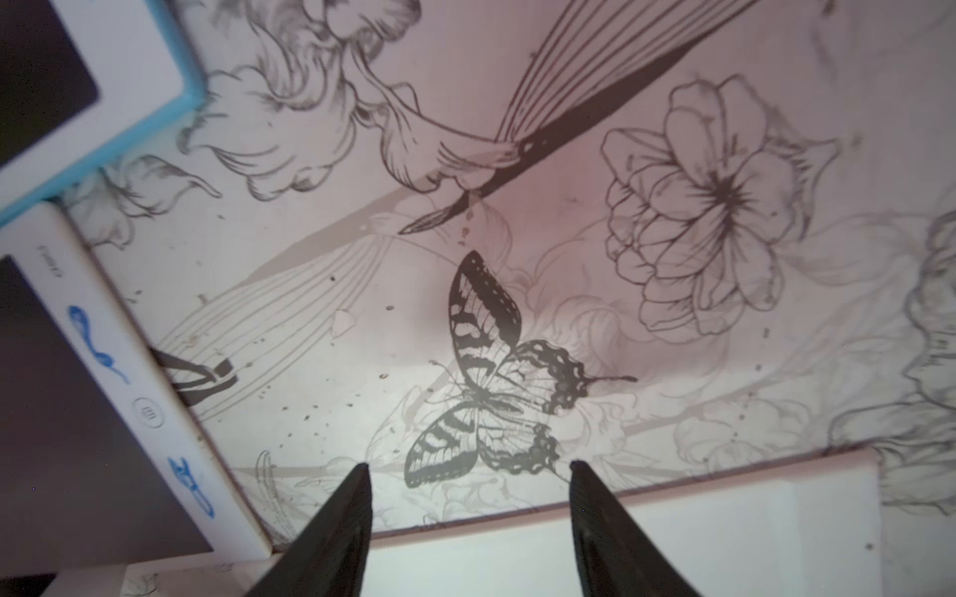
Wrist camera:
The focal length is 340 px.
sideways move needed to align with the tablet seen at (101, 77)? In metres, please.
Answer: Left 0.11 metres
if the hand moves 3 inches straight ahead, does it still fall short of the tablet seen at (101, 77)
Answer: No
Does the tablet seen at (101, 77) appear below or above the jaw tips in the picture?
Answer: Above
